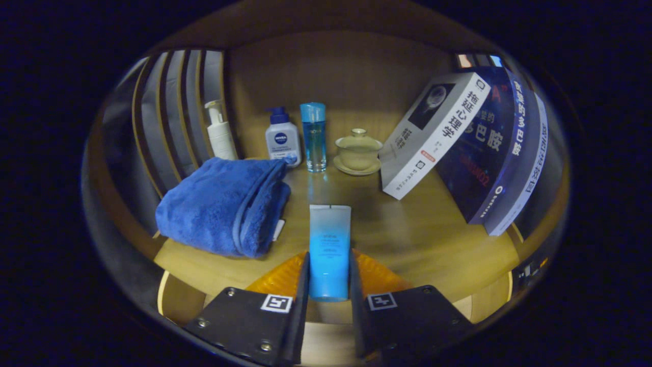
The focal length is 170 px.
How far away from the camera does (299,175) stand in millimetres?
309

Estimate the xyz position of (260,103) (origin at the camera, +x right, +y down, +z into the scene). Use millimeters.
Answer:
(-158, -224, 304)

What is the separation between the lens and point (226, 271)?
0.441ft

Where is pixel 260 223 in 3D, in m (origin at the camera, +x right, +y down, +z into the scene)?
(-0.068, 0.036, 0.149)

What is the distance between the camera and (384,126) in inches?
12.97

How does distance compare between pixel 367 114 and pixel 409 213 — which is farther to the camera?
pixel 367 114

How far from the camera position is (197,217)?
0.131 meters

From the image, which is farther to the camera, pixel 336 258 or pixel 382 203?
pixel 382 203

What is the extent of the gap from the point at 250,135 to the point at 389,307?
0.434 meters

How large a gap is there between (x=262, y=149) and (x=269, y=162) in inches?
7.29

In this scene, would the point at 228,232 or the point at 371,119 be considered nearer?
the point at 228,232

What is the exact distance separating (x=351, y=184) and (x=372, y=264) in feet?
0.592

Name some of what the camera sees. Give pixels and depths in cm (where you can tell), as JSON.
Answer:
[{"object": "white pump bottle", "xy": [220, 132], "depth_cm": 24.5}, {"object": "light blue tube", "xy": [329, 244], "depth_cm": 12.7}, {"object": "saucer", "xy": [365, 172], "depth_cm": 27.9}, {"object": "clear blue bottle", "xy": [314, 136]}, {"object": "wooden countertop", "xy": [408, 234], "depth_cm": 17.9}, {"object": "folded blue towel", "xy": [226, 204], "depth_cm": 14.3}]

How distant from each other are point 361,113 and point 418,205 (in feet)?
0.789

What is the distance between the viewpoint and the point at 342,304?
113mm

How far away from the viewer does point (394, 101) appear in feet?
0.943

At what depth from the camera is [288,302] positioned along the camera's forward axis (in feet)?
0.201

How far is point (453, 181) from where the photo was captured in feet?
0.784
